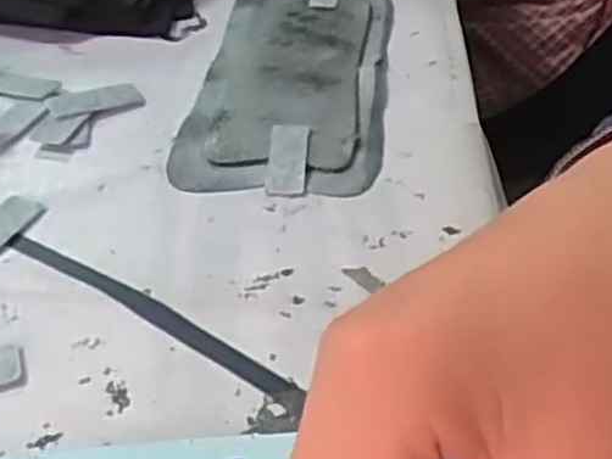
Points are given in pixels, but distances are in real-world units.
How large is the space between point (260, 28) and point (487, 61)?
516 millimetres

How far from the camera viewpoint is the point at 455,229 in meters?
0.342

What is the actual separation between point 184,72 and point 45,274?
178 millimetres

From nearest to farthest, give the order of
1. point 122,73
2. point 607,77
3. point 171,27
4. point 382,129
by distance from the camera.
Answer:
1. point 382,129
2. point 122,73
3. point 171,27
4. point 607,77

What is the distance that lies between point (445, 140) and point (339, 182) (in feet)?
0.214

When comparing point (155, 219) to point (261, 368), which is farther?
point (155, 219)

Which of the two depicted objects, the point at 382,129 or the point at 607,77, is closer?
the point at 382,129

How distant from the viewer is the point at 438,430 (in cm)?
15.5

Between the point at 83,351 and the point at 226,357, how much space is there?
0.052 meters

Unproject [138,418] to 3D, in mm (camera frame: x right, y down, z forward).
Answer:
(-55, 62, 270)

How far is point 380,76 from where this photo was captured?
0.447 m

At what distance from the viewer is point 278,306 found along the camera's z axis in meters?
0.307

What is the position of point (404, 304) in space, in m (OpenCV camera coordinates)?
(0.020, 0.016, 0.166)

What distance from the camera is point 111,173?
0.377 meters

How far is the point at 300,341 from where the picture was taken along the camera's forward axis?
293mm

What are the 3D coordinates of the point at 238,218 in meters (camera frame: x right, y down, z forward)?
(-0.029, -0.005, 0.351)

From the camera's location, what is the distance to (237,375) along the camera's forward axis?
0.925 feet

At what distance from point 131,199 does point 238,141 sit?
59 mm

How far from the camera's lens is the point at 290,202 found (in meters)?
0.355

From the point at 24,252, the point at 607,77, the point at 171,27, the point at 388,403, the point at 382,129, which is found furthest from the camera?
the point at 607,77

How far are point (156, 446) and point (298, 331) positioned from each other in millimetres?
68

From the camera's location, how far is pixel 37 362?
0.288 metres

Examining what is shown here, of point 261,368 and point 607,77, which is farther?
point 607,77
